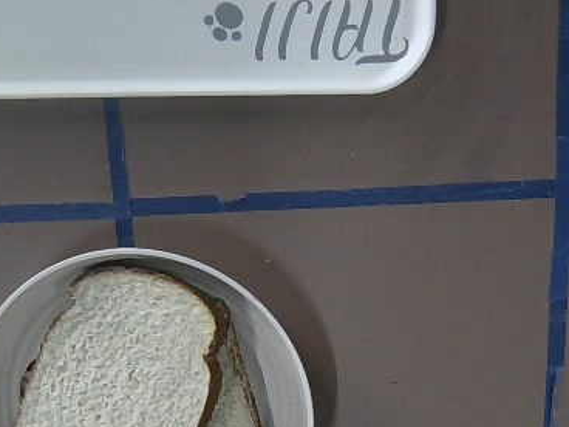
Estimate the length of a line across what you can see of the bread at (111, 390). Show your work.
Physical size ≈ 10.4 cm
Endpoints: (33, 369), (210, 418)
Size in pixels = √((210 - 33)² + (418 - 369)²) = 184 px
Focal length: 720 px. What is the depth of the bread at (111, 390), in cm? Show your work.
Distance from the camera = focal length × physical size / size in pixels = 720 × 10.4 / 184 = 40.7 cm
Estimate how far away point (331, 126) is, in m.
0.390
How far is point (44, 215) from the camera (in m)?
0.413
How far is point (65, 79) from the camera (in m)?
0.391
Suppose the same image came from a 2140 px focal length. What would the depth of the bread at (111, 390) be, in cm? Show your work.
Distance from the camera = focal length × physical size / size in pixels = 2140 × 10.4 / 184 = 121.0 cm
